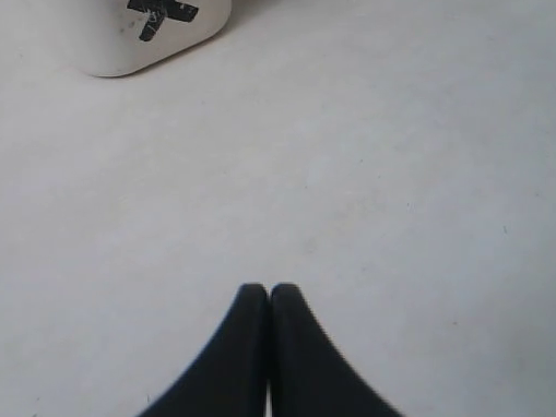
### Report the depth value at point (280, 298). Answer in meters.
~0.108 m.

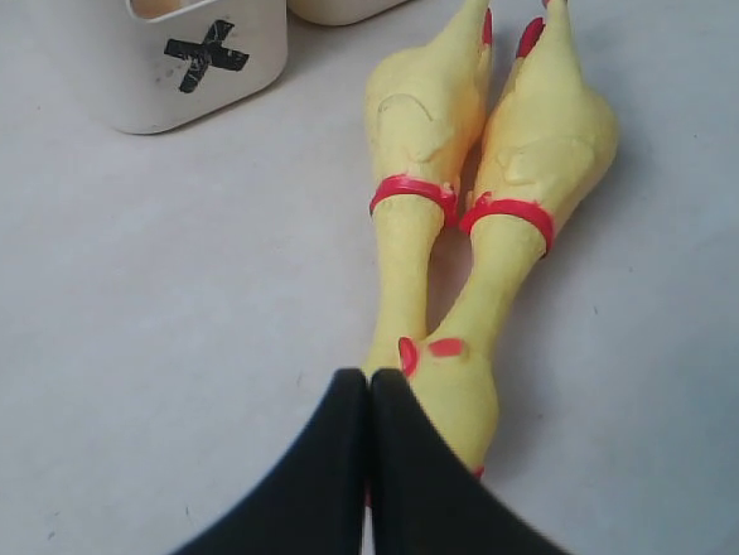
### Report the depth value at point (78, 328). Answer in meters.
~0.360 m.

